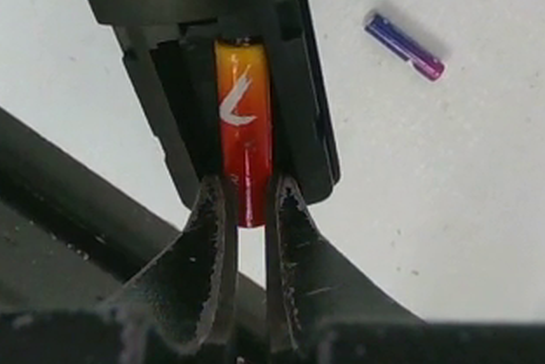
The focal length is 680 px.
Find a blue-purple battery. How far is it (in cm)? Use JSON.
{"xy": [378, 26], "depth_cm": 32.7}
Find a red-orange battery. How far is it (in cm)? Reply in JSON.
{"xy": [242, 63], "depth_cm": 13.2}
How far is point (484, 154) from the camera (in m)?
0.34
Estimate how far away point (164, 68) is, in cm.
13.4
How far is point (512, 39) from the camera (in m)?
0.33
